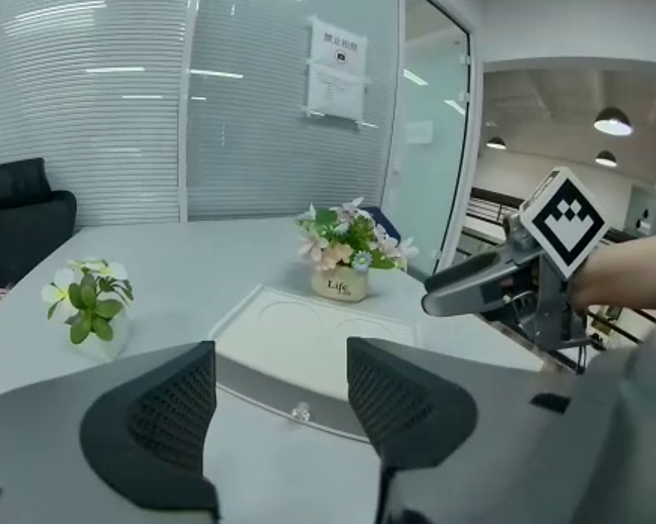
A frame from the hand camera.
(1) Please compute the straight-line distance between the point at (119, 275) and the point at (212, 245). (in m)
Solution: approx. 0.425 metres
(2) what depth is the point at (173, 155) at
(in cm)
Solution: approx. 66.2 centimetres
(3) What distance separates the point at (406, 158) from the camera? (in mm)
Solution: approx. 2021 millimetres
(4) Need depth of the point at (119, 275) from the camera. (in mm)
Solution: approx. 214 millimetres
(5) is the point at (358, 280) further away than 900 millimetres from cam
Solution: no
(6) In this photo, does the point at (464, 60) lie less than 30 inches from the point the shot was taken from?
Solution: no
